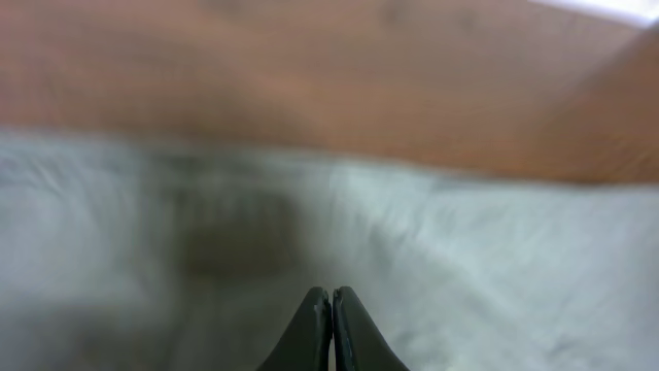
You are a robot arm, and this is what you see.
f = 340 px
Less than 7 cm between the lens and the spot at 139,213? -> No.
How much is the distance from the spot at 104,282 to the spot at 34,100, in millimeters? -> About 85 mm.
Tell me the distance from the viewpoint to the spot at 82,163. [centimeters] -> About 13.3 cm.
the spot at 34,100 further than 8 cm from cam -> Yes.
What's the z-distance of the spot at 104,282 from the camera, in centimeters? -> About 11.6 cm.
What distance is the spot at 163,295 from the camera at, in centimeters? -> About 12.1 cm.
